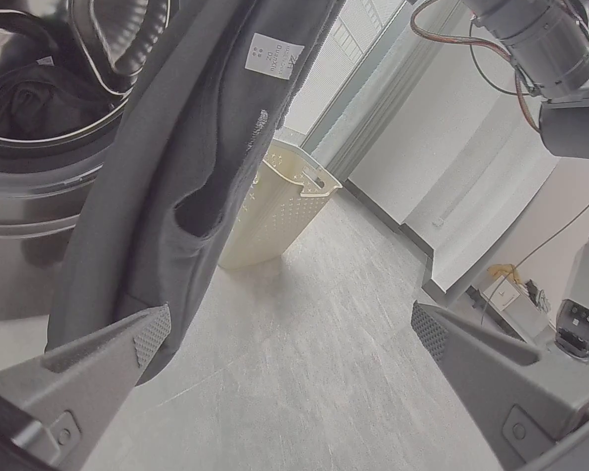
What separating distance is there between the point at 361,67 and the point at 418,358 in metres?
1.878

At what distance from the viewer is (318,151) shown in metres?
1.876

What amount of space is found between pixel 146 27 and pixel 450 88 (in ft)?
7.843

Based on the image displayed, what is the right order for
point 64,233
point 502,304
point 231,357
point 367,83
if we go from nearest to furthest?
point 64,233 → point 231,357 → point 367,83 → point 502,304

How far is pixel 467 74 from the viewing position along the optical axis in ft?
5.596

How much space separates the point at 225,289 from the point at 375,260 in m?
1.070

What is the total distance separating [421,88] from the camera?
6.333 ft

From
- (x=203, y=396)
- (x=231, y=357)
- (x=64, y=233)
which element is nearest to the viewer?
(x=64, y=233)

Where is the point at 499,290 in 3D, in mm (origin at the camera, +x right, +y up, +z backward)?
(1830, -576, -1993)

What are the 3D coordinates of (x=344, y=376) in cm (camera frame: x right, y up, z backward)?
(14.4, -41.4, -72.0)

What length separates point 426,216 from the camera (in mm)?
2338

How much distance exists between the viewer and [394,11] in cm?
138.9

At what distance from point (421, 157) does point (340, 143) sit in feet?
2.799

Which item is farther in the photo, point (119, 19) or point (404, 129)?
point (404, 129)

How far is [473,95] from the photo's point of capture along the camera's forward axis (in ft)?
5.703

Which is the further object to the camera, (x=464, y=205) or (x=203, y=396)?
(x=464, y=205)

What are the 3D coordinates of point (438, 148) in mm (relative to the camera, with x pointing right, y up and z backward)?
(1274, 711, -2004)

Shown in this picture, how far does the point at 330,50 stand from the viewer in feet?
4.392

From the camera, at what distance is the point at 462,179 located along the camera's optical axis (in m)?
2.086

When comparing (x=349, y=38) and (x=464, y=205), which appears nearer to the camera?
(x=349, y=38)

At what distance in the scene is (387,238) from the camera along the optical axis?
6.711 ft

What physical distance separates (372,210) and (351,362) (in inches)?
72.44

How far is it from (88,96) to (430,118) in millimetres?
2418
